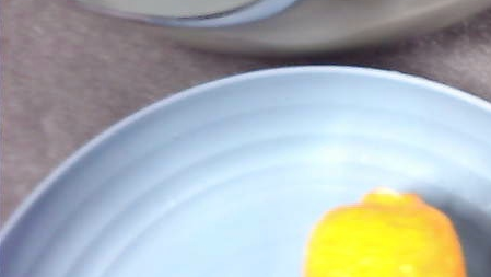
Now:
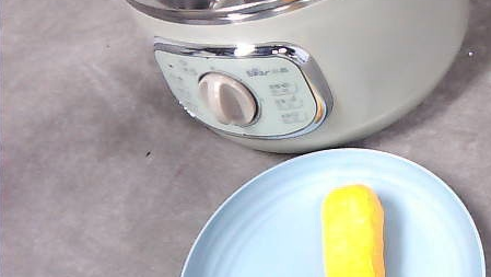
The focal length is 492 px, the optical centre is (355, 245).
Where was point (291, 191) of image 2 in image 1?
[223, 158]
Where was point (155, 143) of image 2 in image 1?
out of view
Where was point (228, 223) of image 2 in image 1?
[59, 232]
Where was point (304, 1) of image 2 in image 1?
out of view
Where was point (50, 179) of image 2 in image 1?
out of view
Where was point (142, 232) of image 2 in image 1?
out of view
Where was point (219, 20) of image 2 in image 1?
out of view
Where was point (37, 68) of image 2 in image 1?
out of view
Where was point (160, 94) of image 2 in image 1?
out of view
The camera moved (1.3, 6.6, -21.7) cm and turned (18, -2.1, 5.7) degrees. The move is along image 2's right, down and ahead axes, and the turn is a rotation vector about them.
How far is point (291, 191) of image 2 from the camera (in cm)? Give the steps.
In image 1: (223, 158)
Lens distortion: small
Without the rotation = (223, 158) rotated by (-18, 2.1, -5.7) degrees = (242, 326)
Shift in y = 326 - 191 = 135 px
Pixels from centre = 326 - 245 = 81 px
Depth = (focal length * move down - pixels from centre * move ahead) / shift = (492 * 6.6 - 81 * (-21.7)) / 135 = (3247.2 - (-1757.7)) / 135 = 5004.9 / 135 = 37.1 cm
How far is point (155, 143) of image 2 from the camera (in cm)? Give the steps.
In image 1: out of view, so can't triangulate
Estimated depth: about 44.0 cm
